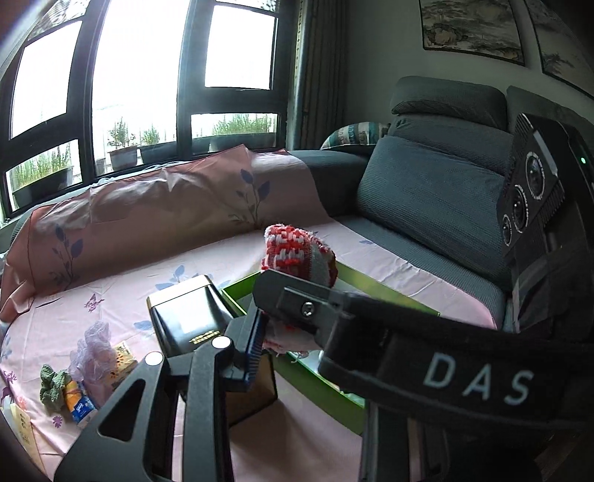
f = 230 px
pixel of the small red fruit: No small red fruit in this image
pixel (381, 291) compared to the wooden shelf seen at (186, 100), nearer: Wooden shelf not visible
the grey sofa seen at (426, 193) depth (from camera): 65 cm
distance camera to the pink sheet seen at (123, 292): 38 cm
